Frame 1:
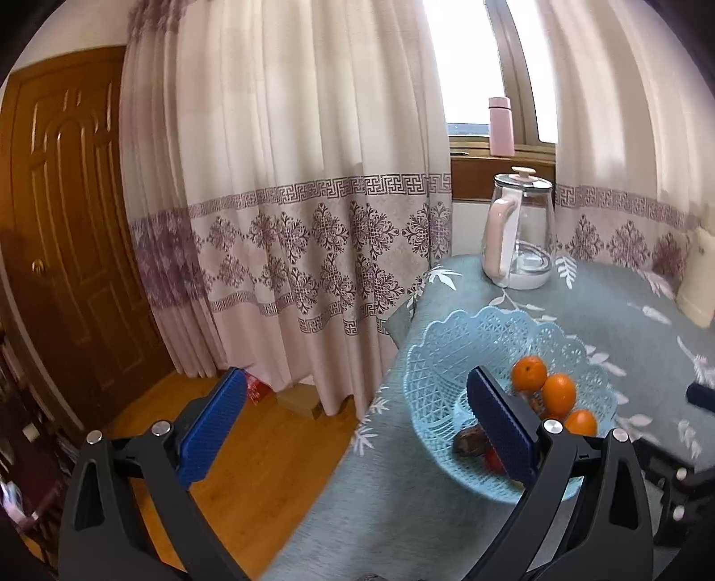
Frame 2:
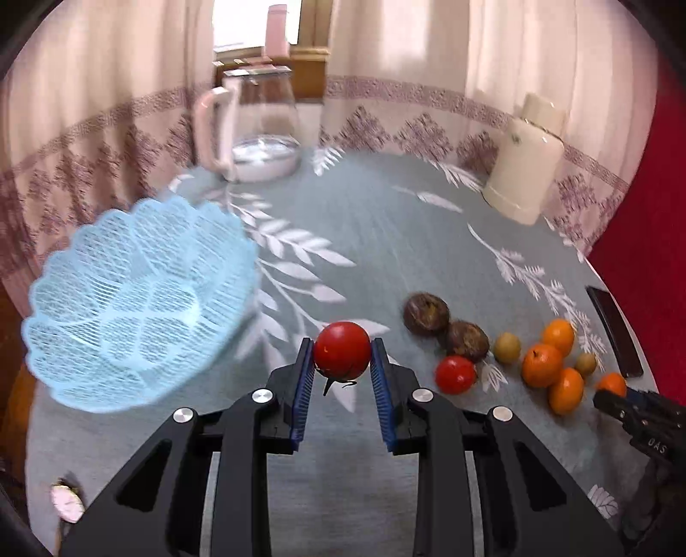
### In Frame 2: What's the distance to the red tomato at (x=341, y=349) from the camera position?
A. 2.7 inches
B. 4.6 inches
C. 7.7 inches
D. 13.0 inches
B

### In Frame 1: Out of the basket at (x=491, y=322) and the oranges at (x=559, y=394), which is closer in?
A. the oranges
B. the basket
A

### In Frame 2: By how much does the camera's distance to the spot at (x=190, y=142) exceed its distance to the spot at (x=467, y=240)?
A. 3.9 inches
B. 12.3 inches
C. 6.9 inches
C

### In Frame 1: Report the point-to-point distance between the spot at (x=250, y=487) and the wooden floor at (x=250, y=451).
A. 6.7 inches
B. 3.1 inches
A

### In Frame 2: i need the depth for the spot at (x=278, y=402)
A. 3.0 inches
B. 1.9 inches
A

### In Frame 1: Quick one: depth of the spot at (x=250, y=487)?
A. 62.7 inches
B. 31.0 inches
B

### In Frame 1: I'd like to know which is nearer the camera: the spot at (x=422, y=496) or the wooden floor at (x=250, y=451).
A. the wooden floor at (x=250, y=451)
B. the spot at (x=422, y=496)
B

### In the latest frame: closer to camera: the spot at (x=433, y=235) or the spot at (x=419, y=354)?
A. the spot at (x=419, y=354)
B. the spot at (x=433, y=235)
A

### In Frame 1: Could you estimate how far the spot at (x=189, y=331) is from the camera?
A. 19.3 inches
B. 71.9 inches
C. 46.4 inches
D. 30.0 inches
C

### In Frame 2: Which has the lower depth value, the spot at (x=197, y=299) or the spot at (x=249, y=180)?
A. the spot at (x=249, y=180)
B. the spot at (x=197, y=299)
B

